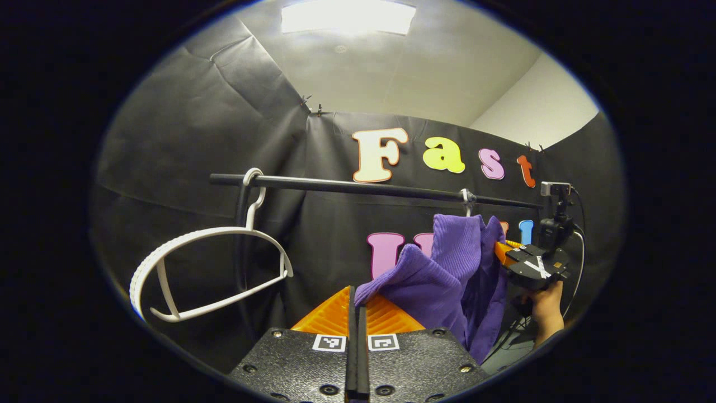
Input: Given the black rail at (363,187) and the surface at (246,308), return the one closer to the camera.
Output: the black rail at (363,187)
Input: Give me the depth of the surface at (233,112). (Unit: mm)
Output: 356 mm
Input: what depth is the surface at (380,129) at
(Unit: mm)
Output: 859 mm
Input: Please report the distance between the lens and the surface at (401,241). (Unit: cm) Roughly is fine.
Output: 73 cm
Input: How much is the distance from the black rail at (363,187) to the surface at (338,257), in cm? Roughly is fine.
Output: 57 cm
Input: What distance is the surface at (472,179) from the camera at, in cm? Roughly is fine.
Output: 75 cm
